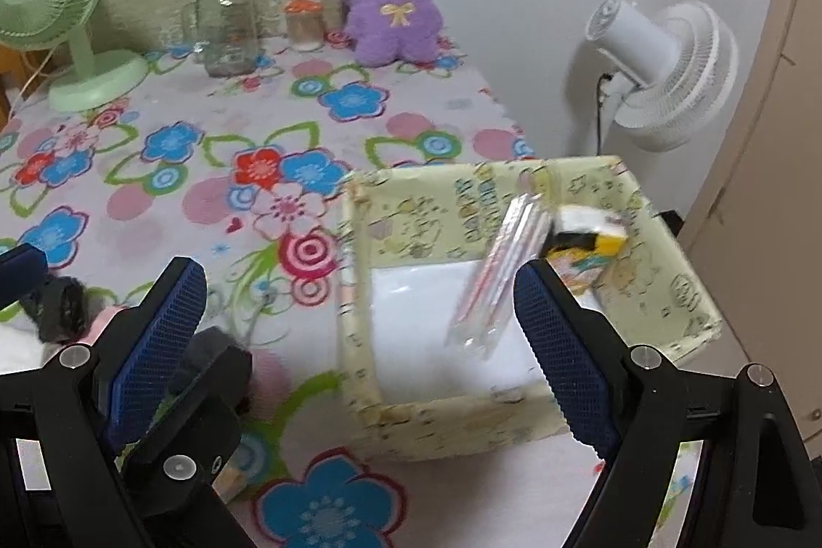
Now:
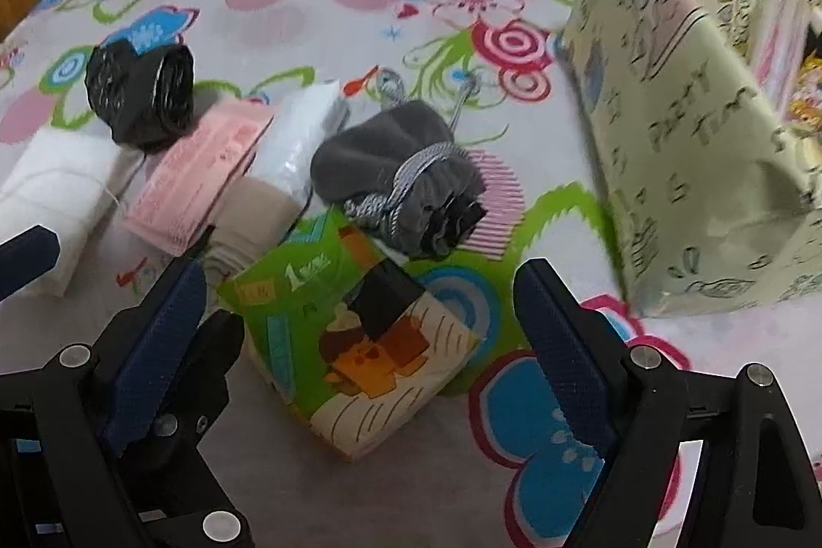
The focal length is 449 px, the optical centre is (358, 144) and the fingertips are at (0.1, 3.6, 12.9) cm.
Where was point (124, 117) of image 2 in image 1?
[44, 323]
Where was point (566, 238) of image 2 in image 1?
[316, 412]
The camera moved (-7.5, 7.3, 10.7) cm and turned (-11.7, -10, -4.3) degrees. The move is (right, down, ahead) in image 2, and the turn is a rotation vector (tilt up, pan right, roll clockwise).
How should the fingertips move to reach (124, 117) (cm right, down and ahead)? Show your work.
Same point in image 1: (44, 323)
Lens distortion: too large to triangulate
Depth ~ 19.7 cm
Right of the camera ~ -11.4 cm
Down from the camera ~ -1.3 cm
From the fingertips = (right, down, depth) - fingertips = (-11.4, -1.3, 19.7) - (0.1, 3.6, 12.9) = (-11.5, -4.9, 6.8) cm
Is that point where the fingertips would close? no
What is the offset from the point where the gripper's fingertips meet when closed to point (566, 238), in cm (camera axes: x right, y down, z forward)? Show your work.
Same point in image 1: (316, 412)
Lens distortion: too large to triangulate
Depth ~ 16.6 cm
Right of the camera ~ 8.4 cm
Down from the camera ~ 3.8 cm
From the fingertips = (right, down, depth) - fingertips = (8.4, 3.8, 16.6) - (0.1, 3.6, 12.9) = (8.3, 0.2, 3.7) cm
Is that point where the fingertips would close? no
